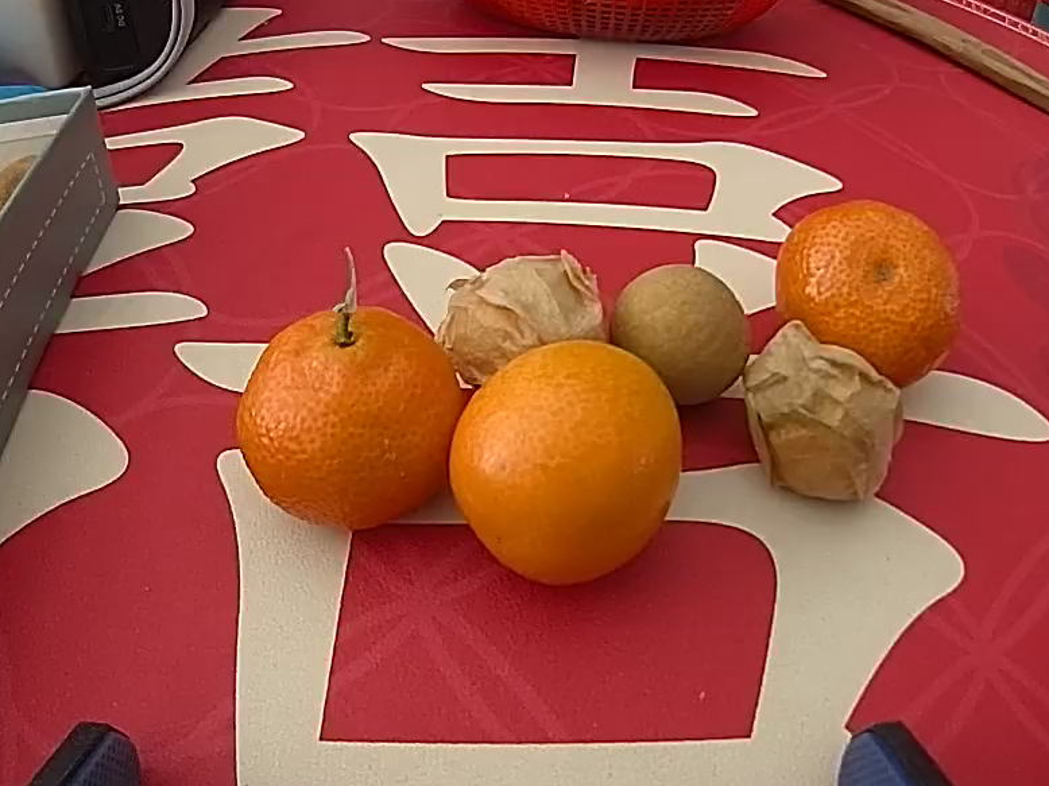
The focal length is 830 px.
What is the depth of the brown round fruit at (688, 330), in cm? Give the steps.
True size ≈ 2.4 cm
Edges: (635, 279), (737, 377)
Size in the image = √((737 − 635)² + (377 − 279)²) = 141 px
Distance = focal length × true size / size in the image = 830 × 2.4 / 141 = 14.1 cm
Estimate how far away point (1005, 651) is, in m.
0.121
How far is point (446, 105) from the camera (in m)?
0.221
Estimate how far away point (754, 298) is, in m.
0.171
